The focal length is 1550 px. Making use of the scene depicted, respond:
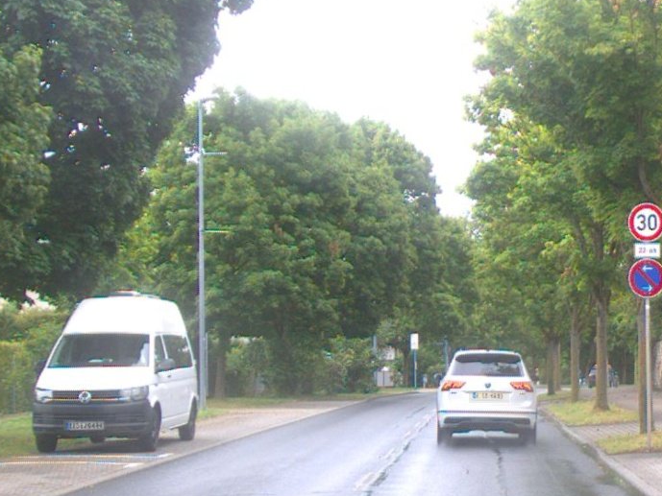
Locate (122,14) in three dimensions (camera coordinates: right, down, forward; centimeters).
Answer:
(-339, -364, 2642)

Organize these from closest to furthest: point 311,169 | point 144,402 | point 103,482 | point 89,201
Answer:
point 103,482
point 144,402
point 89,201
point 311,169

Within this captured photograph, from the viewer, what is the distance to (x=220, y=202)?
51309 mm

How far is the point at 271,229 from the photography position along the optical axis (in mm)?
51094

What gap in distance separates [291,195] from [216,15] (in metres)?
24.3

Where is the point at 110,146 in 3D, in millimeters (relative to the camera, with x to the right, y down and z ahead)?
(-3695, -1615, 26979)

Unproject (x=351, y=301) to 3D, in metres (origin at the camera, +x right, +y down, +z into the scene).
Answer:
(0.85, 2.13, 64.65)

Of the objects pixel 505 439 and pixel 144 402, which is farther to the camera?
pixel 505 439

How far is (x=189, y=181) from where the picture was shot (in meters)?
52.8

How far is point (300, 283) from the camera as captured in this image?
51.5m

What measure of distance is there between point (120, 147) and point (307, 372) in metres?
44.7

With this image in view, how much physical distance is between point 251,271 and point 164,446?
84.1ft

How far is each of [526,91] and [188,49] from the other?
6197mm

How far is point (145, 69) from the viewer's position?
85.8 ft

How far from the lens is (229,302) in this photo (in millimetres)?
50640

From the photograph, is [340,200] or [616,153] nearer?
[616,153]

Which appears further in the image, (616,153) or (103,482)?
(616,153)

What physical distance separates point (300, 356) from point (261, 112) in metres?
12.0

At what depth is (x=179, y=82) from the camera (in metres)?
29.0

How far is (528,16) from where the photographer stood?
25.9 m

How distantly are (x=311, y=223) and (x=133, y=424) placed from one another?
29258mm

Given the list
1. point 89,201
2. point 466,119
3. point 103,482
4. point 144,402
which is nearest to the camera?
point 103,482

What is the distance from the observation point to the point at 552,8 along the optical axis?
24.0 meters
